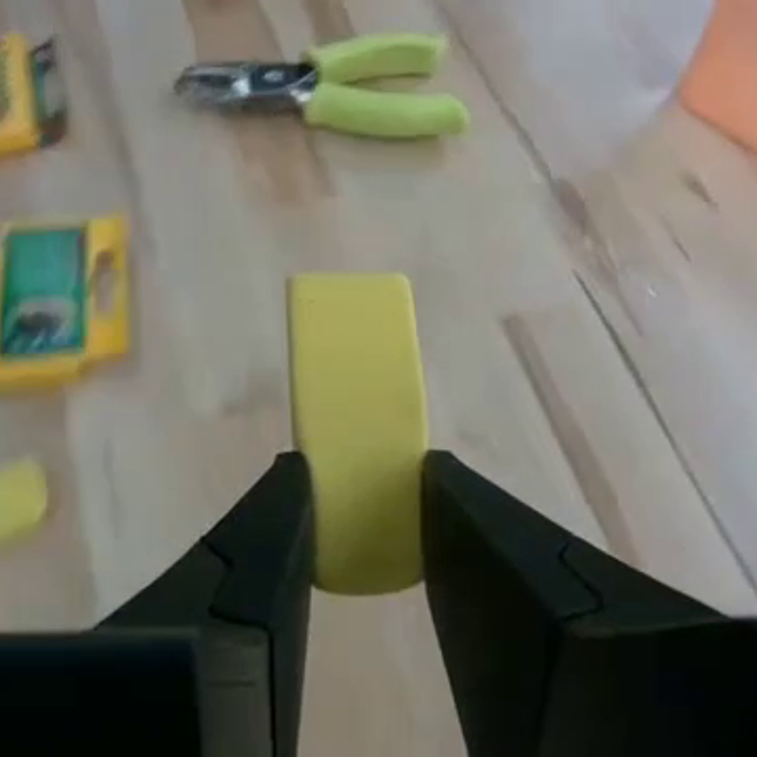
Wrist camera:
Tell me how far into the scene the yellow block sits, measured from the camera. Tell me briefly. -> 10.9 centimeters or so.
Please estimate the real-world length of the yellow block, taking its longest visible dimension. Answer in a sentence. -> I'd say 5.4 centimeters.
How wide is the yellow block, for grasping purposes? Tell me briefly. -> About 2.2 centimeters across.
